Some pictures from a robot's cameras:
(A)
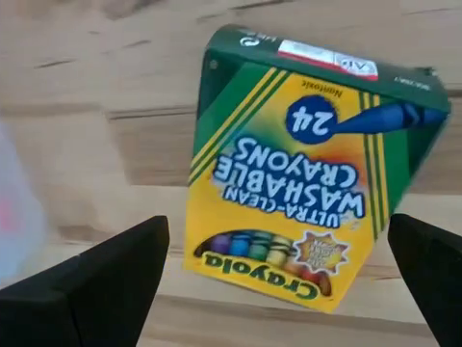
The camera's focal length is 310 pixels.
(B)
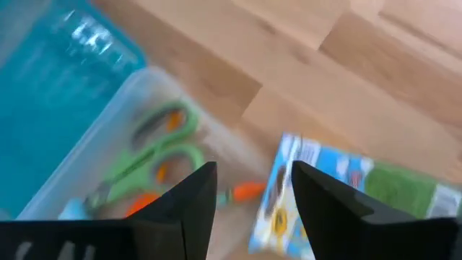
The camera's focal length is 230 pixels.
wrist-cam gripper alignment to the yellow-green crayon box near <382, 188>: 8.9 centimetres right, 3.8 centimetres down
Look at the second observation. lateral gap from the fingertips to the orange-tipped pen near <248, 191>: 0.1 centimetres left
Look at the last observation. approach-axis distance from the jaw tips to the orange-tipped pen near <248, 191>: 5.4 centimetres
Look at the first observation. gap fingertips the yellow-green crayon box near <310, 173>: 2.2 centimetres
